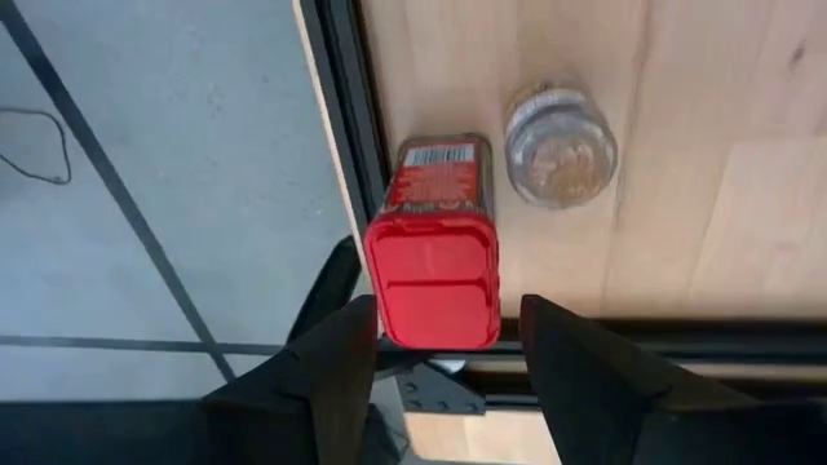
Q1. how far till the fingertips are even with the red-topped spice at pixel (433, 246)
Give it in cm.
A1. Estimated 3.4cm.

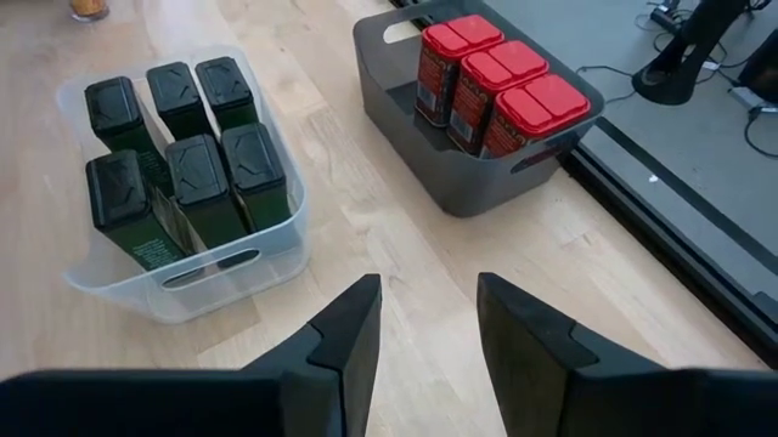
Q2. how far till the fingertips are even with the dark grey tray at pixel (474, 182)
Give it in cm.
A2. Estimated 18.5cm.

